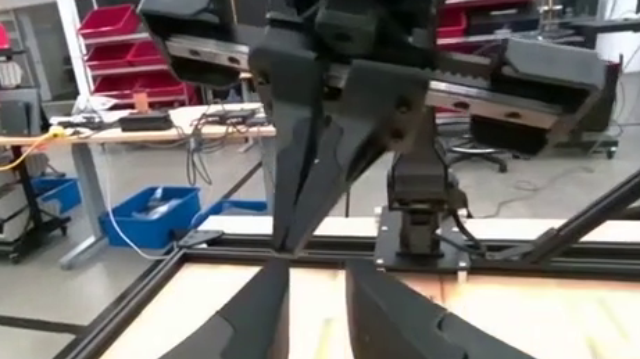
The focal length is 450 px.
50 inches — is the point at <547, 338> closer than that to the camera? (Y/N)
Y

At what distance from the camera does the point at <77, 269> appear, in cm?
242.2 centimetres

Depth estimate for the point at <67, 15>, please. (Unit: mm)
4664 millimetres

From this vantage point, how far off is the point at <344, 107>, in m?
0.177 metres

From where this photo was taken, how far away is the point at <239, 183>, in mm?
3437 millimetres

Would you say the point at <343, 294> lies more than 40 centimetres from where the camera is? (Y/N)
Y

